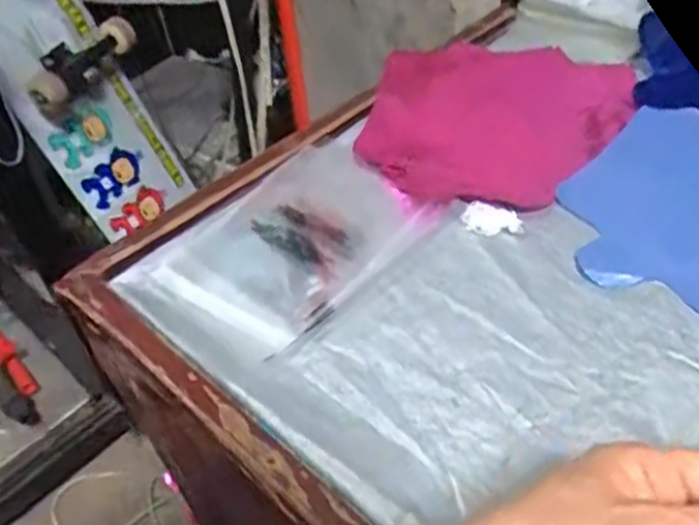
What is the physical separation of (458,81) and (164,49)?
1.288 metres

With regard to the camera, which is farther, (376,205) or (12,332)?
(12,332)

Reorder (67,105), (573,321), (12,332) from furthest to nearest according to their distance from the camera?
(12,332), (67,105), (573,321)

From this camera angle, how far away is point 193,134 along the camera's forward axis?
1448 millimetres

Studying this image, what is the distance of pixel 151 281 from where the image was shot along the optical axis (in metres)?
0.488

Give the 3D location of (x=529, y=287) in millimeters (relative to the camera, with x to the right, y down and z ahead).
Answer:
(119, 17, 467)

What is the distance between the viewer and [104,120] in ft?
3.610

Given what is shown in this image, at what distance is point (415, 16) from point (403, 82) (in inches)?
6.62

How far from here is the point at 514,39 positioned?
71.1 centimetres

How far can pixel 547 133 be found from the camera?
0.593 meters

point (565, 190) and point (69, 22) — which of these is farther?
point (69, 22)

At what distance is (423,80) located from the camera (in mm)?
661

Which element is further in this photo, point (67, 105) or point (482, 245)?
point (67, 105)

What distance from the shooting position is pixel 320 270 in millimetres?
490

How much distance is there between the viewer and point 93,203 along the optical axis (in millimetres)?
1061

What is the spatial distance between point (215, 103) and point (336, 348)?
1102 millimetres

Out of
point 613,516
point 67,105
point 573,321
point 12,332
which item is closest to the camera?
point 613,516

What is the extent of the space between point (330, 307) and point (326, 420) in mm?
89

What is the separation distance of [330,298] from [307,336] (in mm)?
35

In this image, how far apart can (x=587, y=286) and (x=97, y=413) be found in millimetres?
909

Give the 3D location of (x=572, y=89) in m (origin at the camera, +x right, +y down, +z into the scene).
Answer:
(0.204, -0.158, 0.646)

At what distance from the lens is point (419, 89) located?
64.7 centimetres

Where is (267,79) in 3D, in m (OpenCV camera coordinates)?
(-0.120, -0.268, 1.033)
